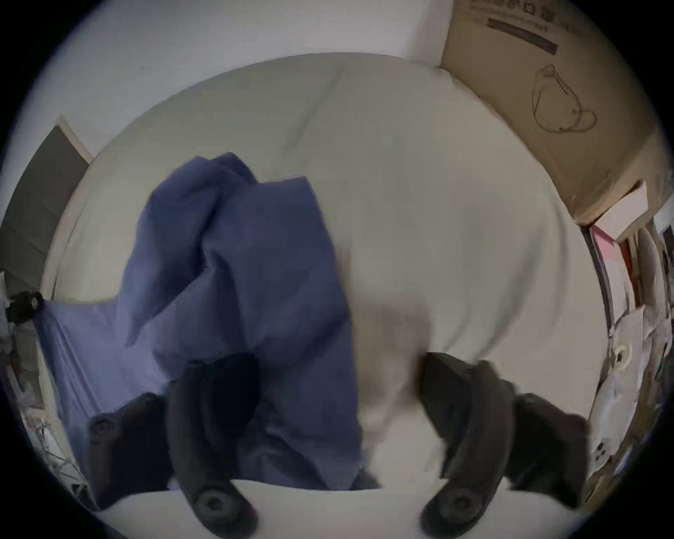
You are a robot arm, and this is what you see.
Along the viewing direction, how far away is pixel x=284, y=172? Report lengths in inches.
5.2 inches
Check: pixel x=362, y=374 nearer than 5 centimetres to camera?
No
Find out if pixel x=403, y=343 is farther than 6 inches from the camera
No
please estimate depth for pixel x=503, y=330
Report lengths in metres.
0.094 metres
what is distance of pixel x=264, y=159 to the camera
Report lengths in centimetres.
13.8 centimetres
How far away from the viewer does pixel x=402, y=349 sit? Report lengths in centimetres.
9.4 centimetres
